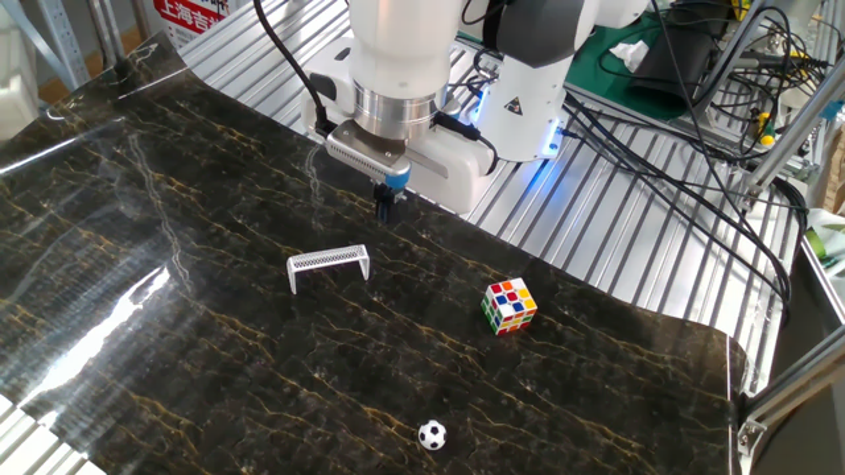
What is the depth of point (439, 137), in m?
0.54
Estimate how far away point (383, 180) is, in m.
0.64
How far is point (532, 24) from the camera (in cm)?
46.6
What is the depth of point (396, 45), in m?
0.45
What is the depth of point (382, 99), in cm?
49.0
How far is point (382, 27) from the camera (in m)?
0.44
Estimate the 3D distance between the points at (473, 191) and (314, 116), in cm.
17.8
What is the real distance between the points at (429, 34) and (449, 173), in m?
0.14
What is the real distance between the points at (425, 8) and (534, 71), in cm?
59.5
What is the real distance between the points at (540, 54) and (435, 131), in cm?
11.6
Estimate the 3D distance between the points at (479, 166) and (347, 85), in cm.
13.7
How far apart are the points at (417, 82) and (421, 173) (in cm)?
10.8
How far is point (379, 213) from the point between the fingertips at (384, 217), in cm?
1.8
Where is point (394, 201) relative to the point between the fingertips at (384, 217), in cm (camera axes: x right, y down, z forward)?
1.3, -1.5, -4.5
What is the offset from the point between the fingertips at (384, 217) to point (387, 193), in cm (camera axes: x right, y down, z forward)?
0.6, -2.4, -5.0
